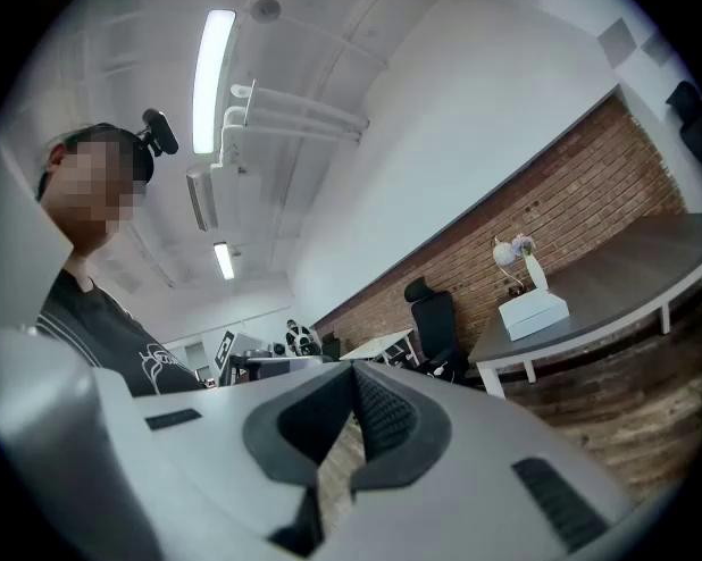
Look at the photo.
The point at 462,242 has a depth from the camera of 4.1 feet.
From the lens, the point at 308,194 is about 8.7 feet away.
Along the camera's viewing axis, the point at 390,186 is 5.0 feet out.
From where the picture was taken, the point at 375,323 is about 7.8 feet away.
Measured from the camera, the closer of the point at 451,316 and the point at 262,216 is the point at 451,316.
